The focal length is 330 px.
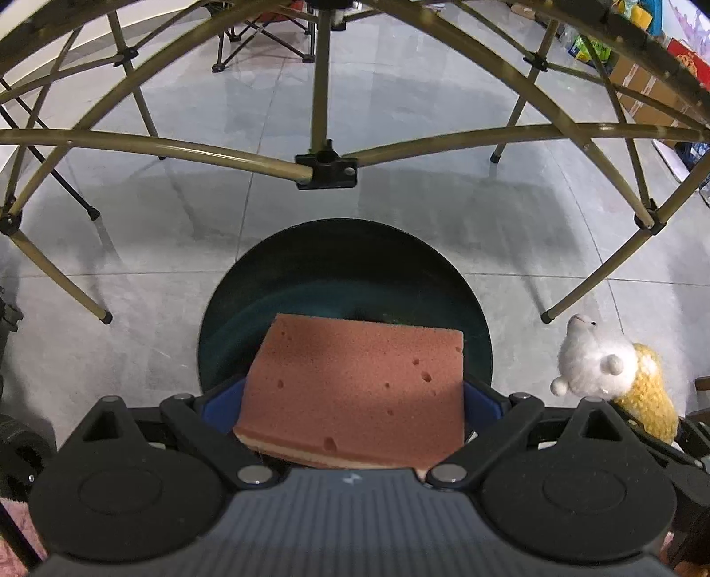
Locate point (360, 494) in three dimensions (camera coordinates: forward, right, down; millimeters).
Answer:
(54, 1, 37)

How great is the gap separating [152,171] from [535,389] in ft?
2.990

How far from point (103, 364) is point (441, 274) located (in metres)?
0.554

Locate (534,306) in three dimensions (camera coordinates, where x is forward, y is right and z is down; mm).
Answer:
(557, 337, 16)

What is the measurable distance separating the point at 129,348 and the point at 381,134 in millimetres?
697

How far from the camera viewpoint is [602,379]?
162 mm

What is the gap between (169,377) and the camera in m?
0.455

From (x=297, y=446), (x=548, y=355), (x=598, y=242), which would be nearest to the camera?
(x=297, y=446)

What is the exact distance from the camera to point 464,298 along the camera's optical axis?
252 mm

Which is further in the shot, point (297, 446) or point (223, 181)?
point (223, 181)

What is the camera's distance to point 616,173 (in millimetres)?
210

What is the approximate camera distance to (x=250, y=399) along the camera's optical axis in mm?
126

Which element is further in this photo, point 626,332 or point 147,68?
point 626,332

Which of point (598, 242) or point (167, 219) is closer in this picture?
point (167, 219)

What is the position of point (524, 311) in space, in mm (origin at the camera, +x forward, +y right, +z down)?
(551, 313, 25)

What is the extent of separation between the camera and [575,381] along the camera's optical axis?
0.171 metres

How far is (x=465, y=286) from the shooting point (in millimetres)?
250

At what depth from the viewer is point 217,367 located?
221 millimetres

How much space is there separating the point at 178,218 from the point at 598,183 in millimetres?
1114

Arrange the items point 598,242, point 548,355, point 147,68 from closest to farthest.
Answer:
point 147,68 < point 548,355 < point 598,242

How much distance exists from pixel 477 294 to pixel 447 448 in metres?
0.489

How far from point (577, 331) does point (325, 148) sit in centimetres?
23.0

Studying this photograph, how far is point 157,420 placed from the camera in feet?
0.262
